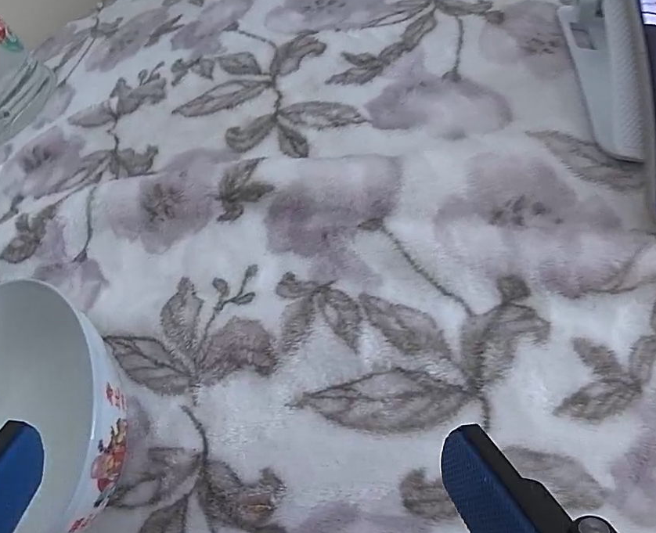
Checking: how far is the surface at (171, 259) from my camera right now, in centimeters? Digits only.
21.1
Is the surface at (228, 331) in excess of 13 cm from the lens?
Yes.
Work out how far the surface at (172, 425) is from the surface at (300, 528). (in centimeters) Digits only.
6.5
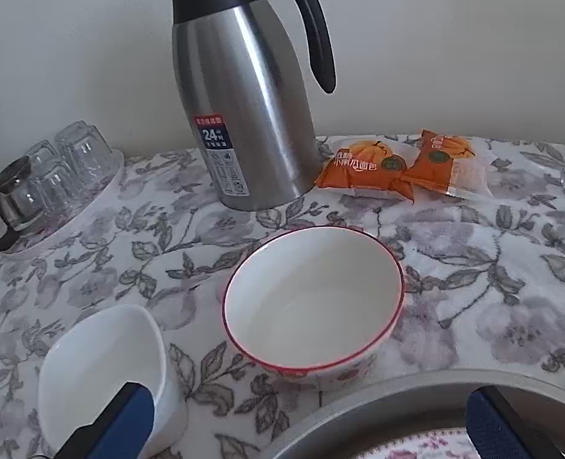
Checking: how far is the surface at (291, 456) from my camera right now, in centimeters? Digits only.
15.4
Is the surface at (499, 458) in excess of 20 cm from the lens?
No.
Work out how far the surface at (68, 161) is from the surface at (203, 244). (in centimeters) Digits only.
28.9
